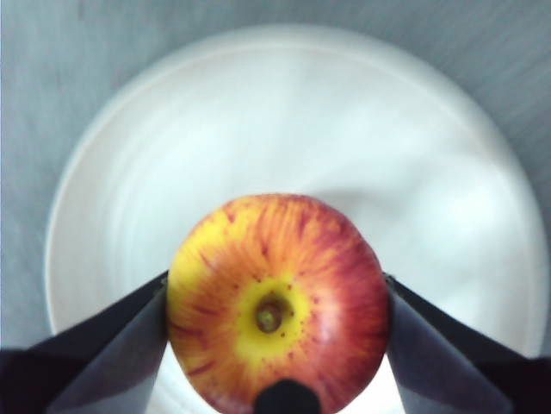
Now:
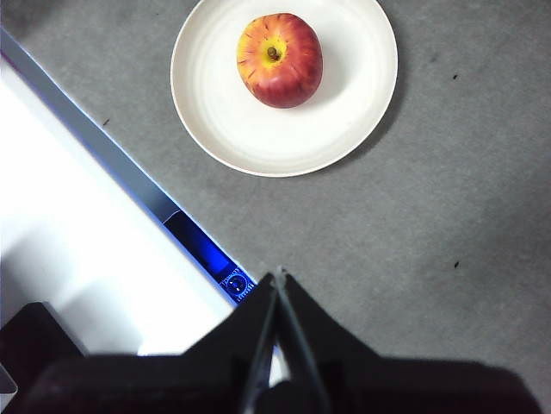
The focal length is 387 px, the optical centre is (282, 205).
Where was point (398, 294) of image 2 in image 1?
out of view
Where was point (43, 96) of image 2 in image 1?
out of view
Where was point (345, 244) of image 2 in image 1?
out of view
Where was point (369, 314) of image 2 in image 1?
out of view
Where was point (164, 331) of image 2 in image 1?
out of view
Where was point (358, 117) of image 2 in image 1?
hidden
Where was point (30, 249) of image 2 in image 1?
out of view
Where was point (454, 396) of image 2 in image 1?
on the gripper
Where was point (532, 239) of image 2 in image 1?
out of view
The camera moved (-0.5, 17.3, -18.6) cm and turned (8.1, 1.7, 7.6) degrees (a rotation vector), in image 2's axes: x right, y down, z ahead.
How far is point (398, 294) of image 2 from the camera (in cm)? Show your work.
In image 1: out of view, so can't triangulate
Estimated depth ≈ 32.8 cm
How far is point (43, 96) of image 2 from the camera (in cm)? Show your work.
In image 1: out of view, so can't triangulate
Estimated depth ≈ 39.2 cm
